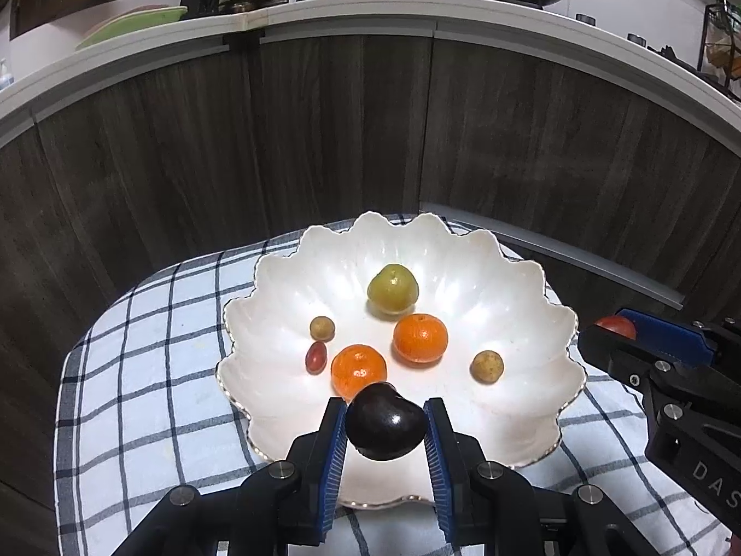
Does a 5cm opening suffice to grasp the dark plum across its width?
Yes.
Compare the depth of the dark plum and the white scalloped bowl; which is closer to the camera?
The dark plum.
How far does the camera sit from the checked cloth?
25.7cm.
